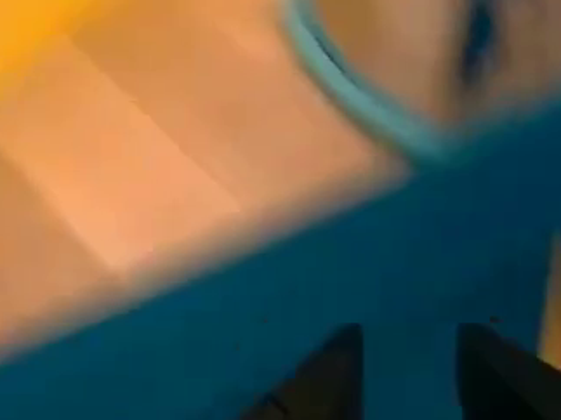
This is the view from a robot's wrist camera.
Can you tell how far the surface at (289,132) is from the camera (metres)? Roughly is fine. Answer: 0.22m
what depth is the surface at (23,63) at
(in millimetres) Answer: 234mm
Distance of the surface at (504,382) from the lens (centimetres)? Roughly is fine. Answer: 7cm
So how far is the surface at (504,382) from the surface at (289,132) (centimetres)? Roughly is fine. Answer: 15cm
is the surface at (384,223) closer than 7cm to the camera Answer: no
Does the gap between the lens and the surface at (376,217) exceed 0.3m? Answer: no
